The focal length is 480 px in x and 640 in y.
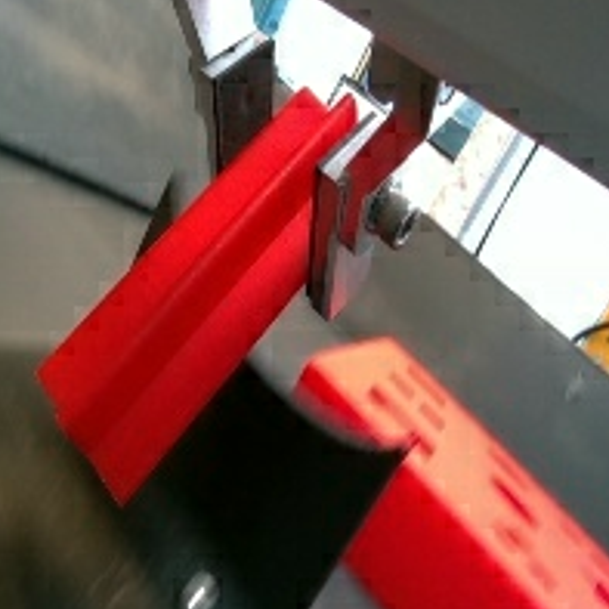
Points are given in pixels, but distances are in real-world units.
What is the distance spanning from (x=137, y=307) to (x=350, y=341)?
48.8cm

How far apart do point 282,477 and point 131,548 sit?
50mm

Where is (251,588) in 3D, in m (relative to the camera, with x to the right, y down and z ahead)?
(-0.018, 0.072, 0.158)

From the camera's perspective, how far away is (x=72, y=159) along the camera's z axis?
344 millimetres

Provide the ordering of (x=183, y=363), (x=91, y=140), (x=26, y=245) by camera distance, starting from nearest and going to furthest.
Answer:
(x=183, y=363), (x=26, y=245), (x=91, y=140)

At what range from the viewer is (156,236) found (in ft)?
0.625

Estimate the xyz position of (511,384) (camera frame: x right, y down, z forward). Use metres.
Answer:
(0.222, 0.065, 0.535)

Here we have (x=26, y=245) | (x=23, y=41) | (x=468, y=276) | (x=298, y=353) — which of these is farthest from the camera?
(x=468, y=276)

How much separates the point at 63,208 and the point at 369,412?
0.717 ft

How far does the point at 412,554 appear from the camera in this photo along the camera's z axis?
0.727ft

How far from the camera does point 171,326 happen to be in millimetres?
116

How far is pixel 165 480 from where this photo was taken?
17.2 centimetres

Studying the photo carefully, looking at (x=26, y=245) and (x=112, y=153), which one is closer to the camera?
(x=26, y=245)

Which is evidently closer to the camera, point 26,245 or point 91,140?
point 26,245

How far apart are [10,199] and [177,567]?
20.4 centimetres

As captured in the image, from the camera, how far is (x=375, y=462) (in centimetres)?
14.5

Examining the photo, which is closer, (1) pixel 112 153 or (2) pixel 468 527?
(2) pixel 468 527

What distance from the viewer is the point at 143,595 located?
0.435 ft

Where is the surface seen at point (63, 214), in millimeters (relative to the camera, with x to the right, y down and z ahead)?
(-155, -43, 298)

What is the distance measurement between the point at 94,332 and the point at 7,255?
5.56 inches

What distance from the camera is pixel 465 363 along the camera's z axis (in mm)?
553

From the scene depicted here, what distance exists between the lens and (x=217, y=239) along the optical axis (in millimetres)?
122
